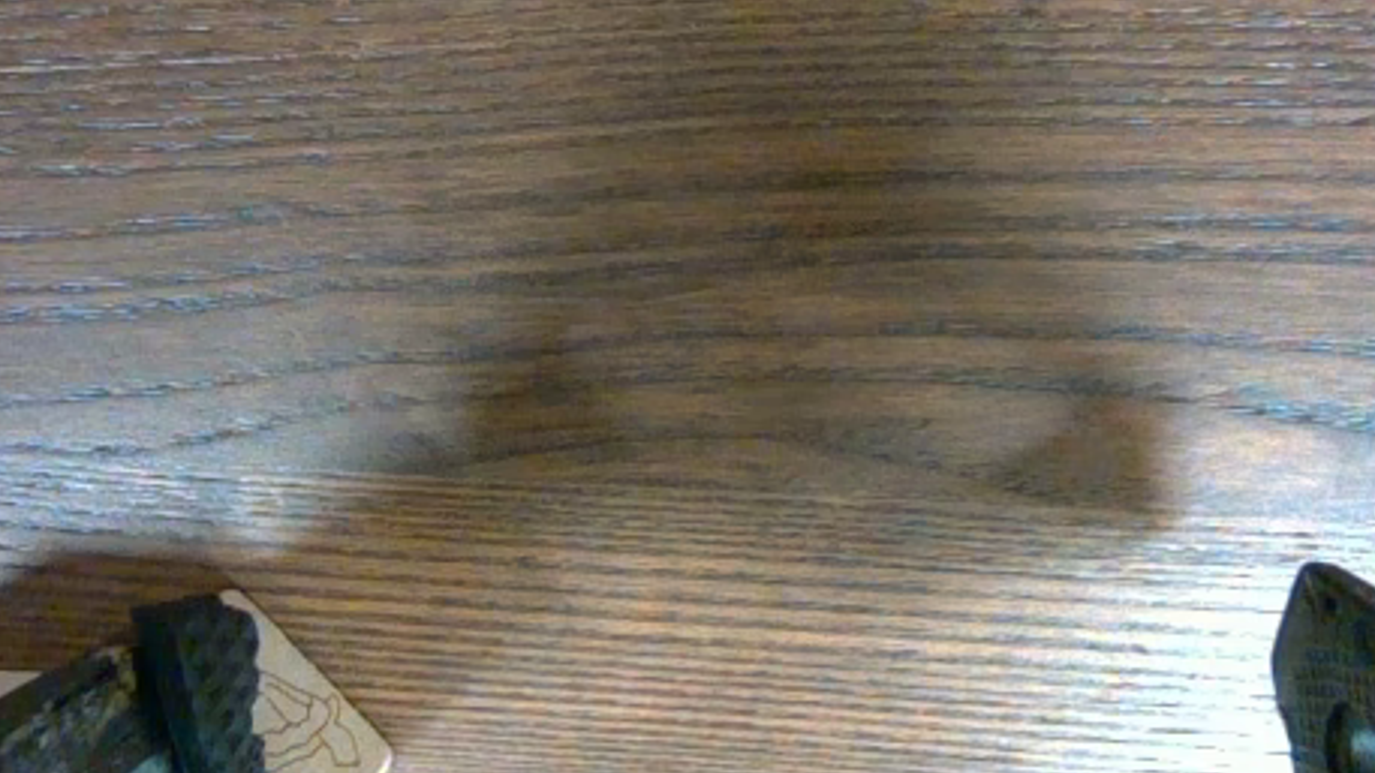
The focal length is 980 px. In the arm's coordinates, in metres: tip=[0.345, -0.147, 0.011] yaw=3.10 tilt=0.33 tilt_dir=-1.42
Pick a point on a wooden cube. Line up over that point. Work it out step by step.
Wooden cube: at (311, 735)
Going straight down, the gripper lands at: (739, 564)
Gap right in the picture ≈ -0.052 m
Gap up in the picture ≈ -0.022 m
Picture right, in the arm's axes = (cos(yaw), sin(yaw)) = (cos(3.10), sin(3.10)) = (-0.999, 0.042)
Picture up, in the arm's axes = (-sin(yaw), cos(yaw)) = (-0.042, -0.999)
Move = gap right × picture right + gap up × picture up = -0.052 × (-0.999, 0.042) + (-0.022) × (-0.042, -0.999) = (0.053, 0.020) m
New position = tip + move = (0.345, -0.147) + (0.053, 0.020) = (0.398, -0.127) m
Length of the move = √(0.053² + 0.020²) = 0.057 m
Lined up before moving (within 0.02 m)? 0.057 ≥ 0.02, so no
